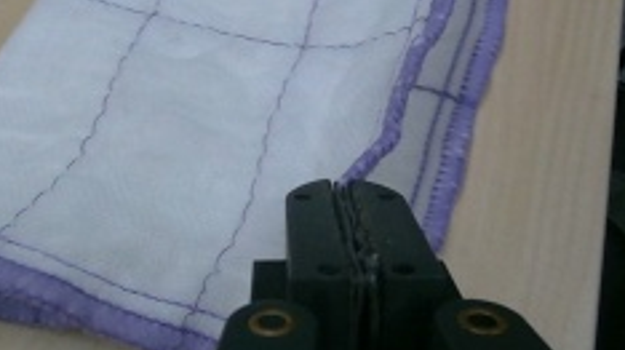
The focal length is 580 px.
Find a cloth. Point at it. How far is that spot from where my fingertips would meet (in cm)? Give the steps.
Where the fingertips would meet: pixel (343, 225), depth ≈ 11.4 cm
Cloth: pixel (249, 54), depth ≈ 17.4 cm
Forward = object depth − fingertip depth = 17.4 − 11.4 = 6.0 cm
Right of the fingertips ≈ -2.3 cm
Down from the fingertips ≈ -4.7 cm
Distance = √(forward² + right² + down²) = √(6.0² + (-2.3)² + (-4.7)²) = 8.0 cm
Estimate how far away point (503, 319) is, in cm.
7.2
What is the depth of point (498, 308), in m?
0.07
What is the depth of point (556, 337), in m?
0.13
